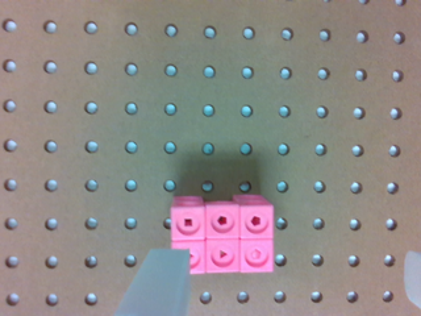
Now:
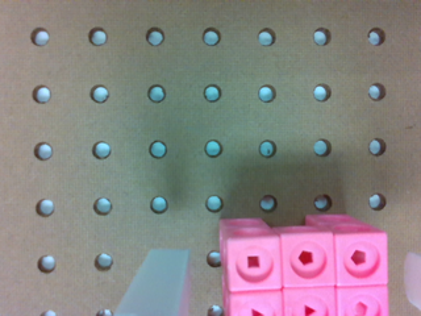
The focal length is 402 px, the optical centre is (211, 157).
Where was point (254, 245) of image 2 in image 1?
[188, 211]
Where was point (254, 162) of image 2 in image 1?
[198, 158]
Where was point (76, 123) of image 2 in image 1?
[74, 127]
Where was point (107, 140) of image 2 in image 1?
[95, 139]
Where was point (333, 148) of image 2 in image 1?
[253, 149]
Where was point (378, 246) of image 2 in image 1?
[267, 214]
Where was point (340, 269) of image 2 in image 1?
[242, 227]
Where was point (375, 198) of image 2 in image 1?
[282, 184]
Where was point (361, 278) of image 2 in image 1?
[256, 234]
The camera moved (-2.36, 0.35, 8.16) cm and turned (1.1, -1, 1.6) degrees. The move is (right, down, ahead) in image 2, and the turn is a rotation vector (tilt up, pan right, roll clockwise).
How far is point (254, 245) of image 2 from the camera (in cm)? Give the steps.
Match in image 1: (188, 211)
Lens distortion: small
Corrected for the turn = (188, 211) rotated by (-1.1, 1, -1.6) degrees = (197, 219)
Disparity in x = 197 - 254 = -57 px
Pixels from centre = 197 - 211 = -14 px
Depth = (focal length × move right - pixels from centre × move ahead) / disparity = (402 × (-2.36) - (-14) × 8.16) / (-57) = (-948.72 - (-114.24)) / (-57) = -834.48 / (-57) = 14.6 cm
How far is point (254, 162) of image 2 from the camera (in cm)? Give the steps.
Match in image 1: (198, 158)
Lens distortion: small
Corrected for the turn = (198, 158) rotated by (-1.1, 1, -1.6) degrees = (205, 166)
Disparity in x = 205 - 254 = -49 px
Pixels from centre = 205 - 211 = -6 px
Depth = (focal length × move right - pixels from centre × move ahead) / disparity = (402 × (-2.36) - (-6) × 8.16) / (-49) = (-948.72 - (-48.96)) / (-49) = -899.76 / (-49) = 18.4 cm
